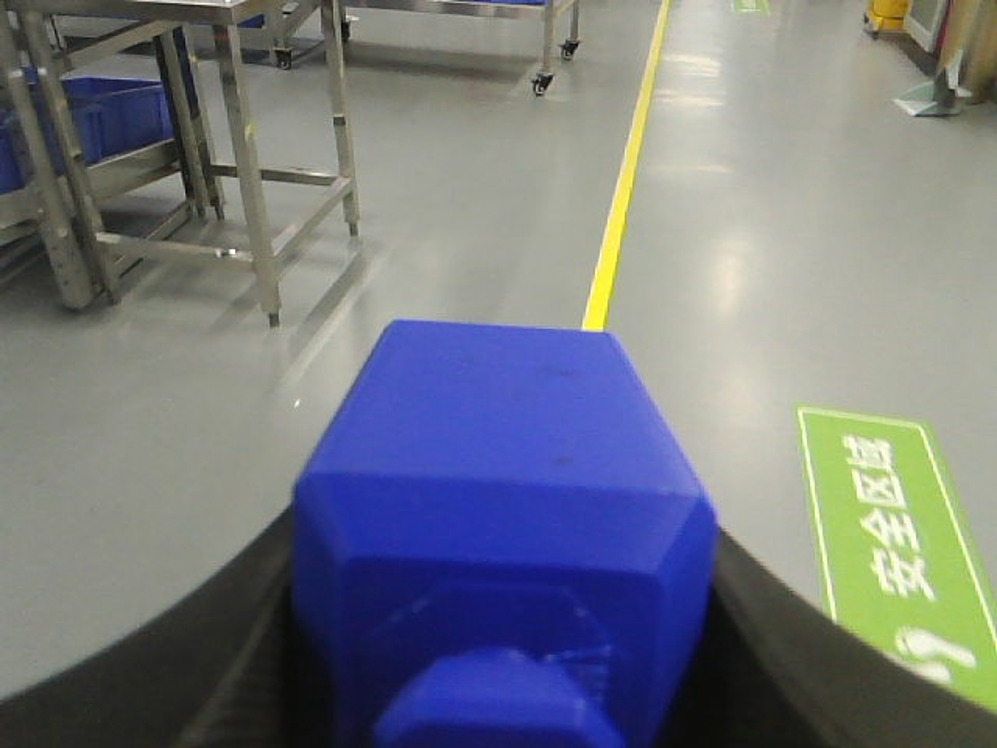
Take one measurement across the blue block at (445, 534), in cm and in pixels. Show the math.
Real span ≈ 4.6 cm
Opposite edges: (296, 533), (714, 536)
Span in pixels = √((714 - 296)² + (536 - 533)²) = 418 px
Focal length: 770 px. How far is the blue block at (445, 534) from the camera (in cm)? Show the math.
Depth = focal length × real span / span in pixels = 770 × 4.6 / 418 = 8.5 cm
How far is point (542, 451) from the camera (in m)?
0.094
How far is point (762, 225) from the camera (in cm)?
260.7
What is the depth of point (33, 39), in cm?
169.9
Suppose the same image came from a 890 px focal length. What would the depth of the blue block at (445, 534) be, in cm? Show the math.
Depth = focal length × real span / span in pixels = 890 × 4.6 / 418 = 9.8 cm
